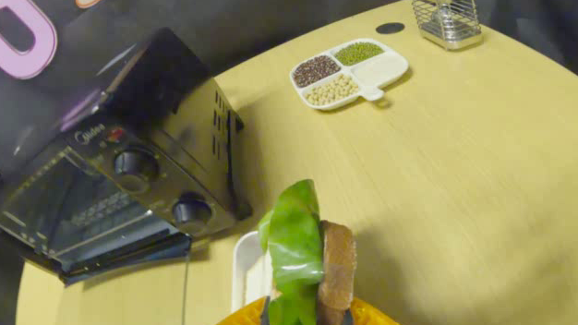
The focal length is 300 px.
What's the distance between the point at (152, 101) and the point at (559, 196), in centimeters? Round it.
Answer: Around 36 centimeters, point to point.
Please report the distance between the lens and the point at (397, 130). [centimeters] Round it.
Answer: Approximately 30 centimeters.
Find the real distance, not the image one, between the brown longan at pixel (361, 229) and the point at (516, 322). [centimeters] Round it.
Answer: I can't see the brown longan here.
